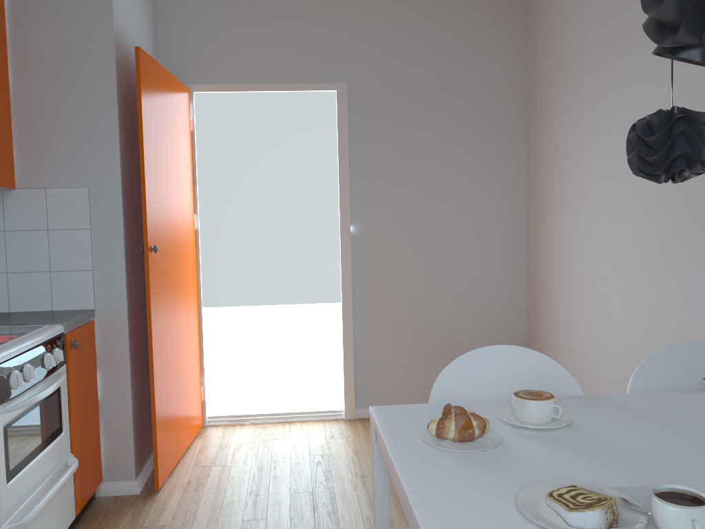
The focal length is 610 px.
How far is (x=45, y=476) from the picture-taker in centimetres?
217

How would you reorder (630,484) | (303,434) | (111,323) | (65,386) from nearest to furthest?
1. (630,484)
2. (65,386)
3. (111,323)
4. (303,434)

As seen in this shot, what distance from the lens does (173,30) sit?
3.60 metres

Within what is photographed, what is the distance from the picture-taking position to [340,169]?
3689 mm

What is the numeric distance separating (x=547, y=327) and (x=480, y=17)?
191 cm

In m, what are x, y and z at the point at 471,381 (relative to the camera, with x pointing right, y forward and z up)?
(0.39, 1.75, -0.36)

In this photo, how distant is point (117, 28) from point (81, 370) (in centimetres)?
152

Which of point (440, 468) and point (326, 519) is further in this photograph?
point (326, 519)

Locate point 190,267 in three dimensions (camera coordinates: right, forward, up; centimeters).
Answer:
(-82, 349, -6)

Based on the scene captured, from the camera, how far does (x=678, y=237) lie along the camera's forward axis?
2340 mm

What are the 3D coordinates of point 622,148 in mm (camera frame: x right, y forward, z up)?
(1282, 2717, 486)

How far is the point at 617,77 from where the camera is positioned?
2.74 meters

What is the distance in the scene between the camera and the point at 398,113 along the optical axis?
3.72 meters

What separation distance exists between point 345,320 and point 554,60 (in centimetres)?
190

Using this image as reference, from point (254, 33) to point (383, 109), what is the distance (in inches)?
35.2

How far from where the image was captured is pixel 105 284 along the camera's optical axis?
2.76 m

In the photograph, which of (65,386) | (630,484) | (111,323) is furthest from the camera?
(111,323)

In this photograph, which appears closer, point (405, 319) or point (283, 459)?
point (283, 459)

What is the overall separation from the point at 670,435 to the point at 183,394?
8.32 feet

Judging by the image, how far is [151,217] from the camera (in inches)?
111

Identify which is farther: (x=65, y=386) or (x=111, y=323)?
(x=111, y=323)

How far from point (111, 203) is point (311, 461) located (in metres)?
1.62

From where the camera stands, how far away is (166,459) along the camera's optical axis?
2955 mm
